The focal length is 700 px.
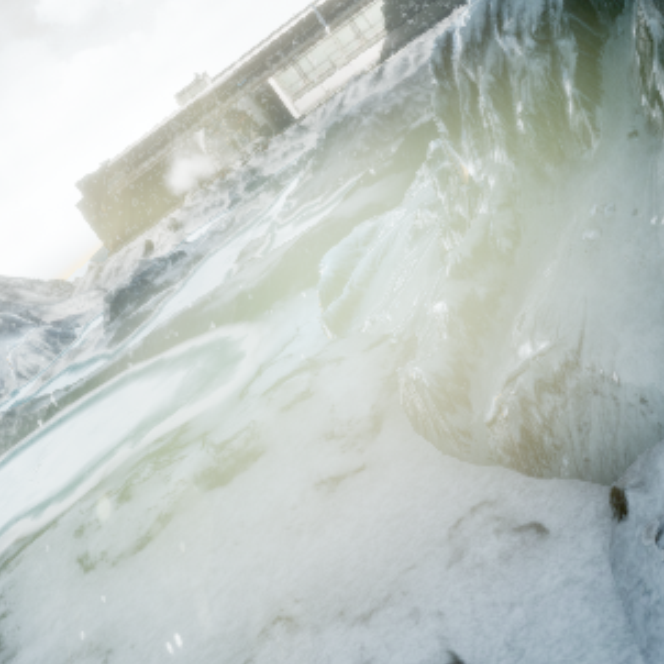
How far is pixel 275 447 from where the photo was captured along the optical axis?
30.4 feet

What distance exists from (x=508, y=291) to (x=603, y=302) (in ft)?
3.72

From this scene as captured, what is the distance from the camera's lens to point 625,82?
6.10m

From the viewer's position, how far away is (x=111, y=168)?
137ft

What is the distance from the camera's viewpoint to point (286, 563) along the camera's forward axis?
7.42 meters

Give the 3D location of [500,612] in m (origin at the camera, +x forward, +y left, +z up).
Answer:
(5.49, -1.06, -1.86)

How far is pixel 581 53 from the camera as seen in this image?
248 inches

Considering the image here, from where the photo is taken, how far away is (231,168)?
37.9 metres

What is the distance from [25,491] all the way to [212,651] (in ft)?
36.4

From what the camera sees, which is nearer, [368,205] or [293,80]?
[368,205]

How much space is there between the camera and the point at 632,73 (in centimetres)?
604

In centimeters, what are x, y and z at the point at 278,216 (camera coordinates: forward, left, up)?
(2374, 194, 400)

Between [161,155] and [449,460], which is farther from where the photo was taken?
[161,155]

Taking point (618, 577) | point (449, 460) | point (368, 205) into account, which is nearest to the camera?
point (618, 577)

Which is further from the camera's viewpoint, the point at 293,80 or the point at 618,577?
the point at 293,80

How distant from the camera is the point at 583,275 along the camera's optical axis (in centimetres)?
607

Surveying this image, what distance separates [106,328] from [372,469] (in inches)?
774

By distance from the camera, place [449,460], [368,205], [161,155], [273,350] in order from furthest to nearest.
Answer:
[161,155] → [368,205] → [273,350] → [449,460]

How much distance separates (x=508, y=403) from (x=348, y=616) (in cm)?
218

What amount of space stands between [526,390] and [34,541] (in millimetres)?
8830

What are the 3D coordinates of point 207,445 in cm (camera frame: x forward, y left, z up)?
(1038, 187, -159)

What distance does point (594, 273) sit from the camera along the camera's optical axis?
598cm

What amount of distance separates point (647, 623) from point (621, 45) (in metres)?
4.34
